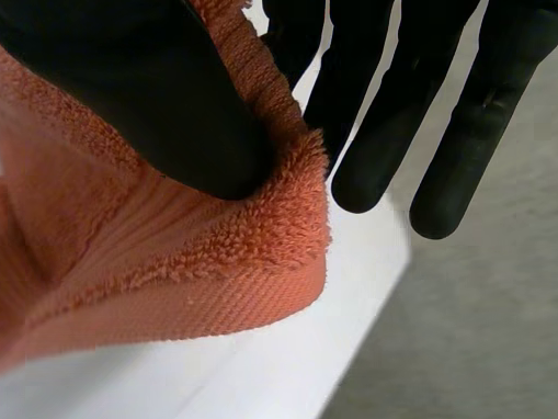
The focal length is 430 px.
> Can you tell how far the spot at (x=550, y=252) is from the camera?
26.6 inches from the camera.
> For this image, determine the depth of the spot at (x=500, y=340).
Around 30.5 inches.
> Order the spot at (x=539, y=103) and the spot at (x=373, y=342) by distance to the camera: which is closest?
The spot at (x=539, y=103) is the nearer one.
